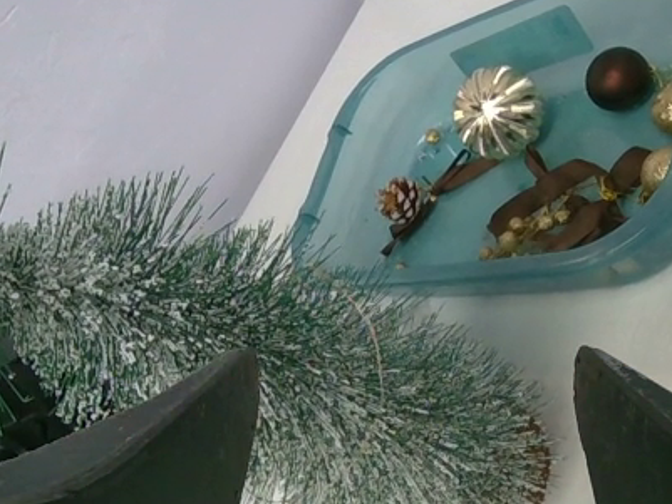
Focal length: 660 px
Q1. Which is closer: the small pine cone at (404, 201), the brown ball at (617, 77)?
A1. The brown ball is nearer.

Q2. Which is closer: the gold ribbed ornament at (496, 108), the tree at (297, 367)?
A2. The tree is nearer.

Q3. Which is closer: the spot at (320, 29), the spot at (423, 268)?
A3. The spot at (423, 268) is nearer.

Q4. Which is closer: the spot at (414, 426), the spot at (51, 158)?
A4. The spot at (414, 426) is nearer.

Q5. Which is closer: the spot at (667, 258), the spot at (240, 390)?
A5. The spot at (240, 390) is nearer.

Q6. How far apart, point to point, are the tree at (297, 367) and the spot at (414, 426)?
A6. I get 7.0 cm.

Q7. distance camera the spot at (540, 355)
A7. It's roughly 44.8 cm from the lens.

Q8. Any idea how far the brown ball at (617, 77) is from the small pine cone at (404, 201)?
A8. Around 21.2 cm, point to point.

